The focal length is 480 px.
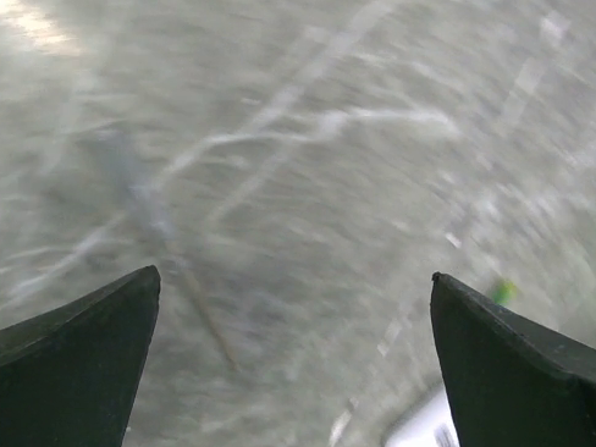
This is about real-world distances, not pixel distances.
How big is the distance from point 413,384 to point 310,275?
0.12 meters

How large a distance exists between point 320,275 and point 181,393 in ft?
0.31

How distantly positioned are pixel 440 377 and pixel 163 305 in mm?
206

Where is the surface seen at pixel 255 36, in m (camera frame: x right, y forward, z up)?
(-0.019, 0.221, 0.087)

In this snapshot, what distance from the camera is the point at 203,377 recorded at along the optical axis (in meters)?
0.24

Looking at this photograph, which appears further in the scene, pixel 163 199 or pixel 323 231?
pixel 323 231

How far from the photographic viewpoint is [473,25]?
28.4cm

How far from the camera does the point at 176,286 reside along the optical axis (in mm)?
225

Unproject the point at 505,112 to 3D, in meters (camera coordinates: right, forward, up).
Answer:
(0.137, 0.312, 0.073)

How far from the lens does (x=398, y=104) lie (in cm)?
26.8

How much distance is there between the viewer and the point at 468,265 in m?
0.32

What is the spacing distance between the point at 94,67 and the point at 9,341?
0.14m

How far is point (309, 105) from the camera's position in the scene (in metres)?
0.24

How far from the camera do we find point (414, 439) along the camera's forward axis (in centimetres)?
30.8

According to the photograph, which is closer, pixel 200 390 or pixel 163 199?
pixel 163 199

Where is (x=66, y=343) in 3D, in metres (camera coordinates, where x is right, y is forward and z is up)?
(-0.046, 0.095, -0.024)

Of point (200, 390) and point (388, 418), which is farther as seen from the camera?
point (388, 418)

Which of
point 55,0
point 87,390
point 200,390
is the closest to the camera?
point 87,390

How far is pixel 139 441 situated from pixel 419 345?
0.585 feet

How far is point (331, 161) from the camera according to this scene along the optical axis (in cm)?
25.4

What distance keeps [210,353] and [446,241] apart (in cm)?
16.4

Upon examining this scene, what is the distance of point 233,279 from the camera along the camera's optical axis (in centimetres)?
23.9

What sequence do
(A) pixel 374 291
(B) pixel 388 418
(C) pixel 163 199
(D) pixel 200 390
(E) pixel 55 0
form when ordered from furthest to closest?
(B) pixel 388 418 → (A) pixel 374 291 → (D) pixel 200 390 → (C) pixel 163 199 → (E) pixel 55 0
